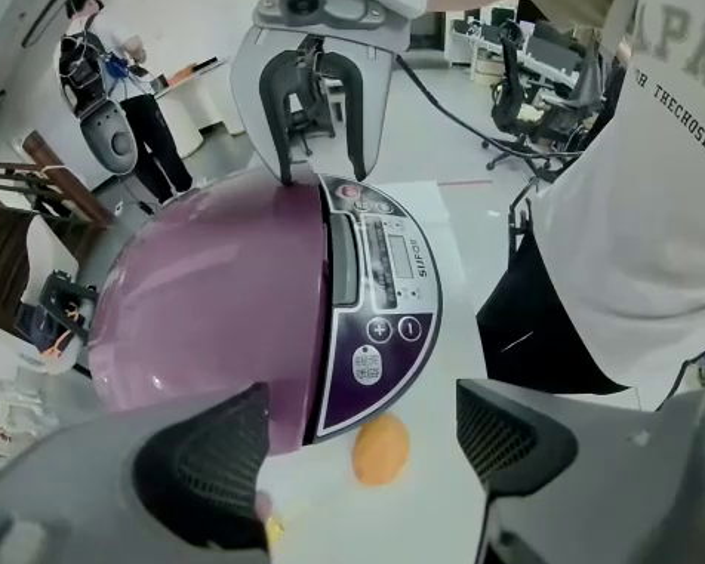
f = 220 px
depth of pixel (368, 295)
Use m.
0.140 metres
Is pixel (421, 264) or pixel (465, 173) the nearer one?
pixel (421, 264)
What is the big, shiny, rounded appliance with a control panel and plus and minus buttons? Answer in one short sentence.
It is a rice cooker.
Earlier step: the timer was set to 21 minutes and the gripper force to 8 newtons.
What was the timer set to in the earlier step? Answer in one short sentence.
The timer was set to 21 minutes.
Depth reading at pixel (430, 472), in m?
0.244 metres
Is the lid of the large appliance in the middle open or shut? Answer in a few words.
It is shut.
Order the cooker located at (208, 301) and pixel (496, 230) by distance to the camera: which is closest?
the cooker located at (208, 301)
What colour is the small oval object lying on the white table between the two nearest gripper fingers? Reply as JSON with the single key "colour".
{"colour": "orange"}
